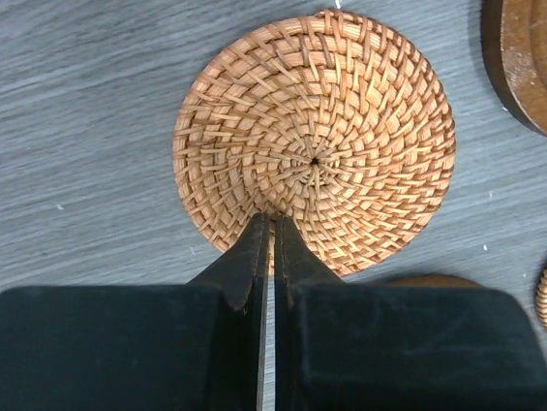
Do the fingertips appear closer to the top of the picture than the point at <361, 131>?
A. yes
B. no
B.
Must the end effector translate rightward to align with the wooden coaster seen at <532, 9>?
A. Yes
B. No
A.
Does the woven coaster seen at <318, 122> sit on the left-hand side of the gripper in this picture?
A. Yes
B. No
B.
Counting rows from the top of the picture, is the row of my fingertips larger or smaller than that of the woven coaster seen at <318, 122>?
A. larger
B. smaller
A.
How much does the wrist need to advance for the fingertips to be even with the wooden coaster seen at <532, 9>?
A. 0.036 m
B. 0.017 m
A.
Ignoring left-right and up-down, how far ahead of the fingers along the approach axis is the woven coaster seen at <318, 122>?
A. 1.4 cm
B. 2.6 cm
A.
